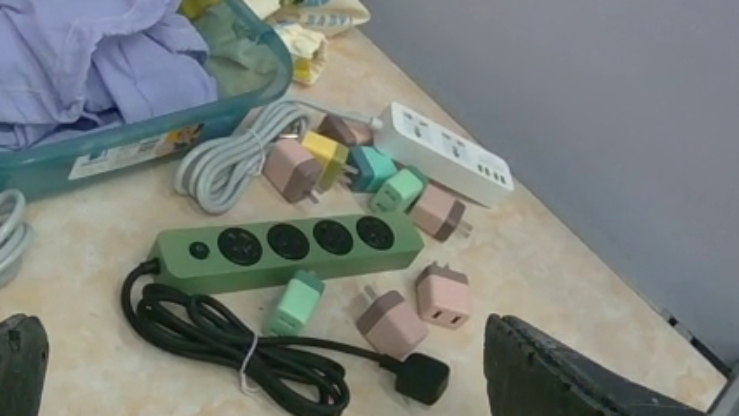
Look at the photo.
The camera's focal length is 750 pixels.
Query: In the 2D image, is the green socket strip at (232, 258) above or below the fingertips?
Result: above
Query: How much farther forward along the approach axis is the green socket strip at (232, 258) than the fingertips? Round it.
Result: 28 centimetres
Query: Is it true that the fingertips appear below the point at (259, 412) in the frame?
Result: no
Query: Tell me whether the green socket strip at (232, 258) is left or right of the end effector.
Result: left
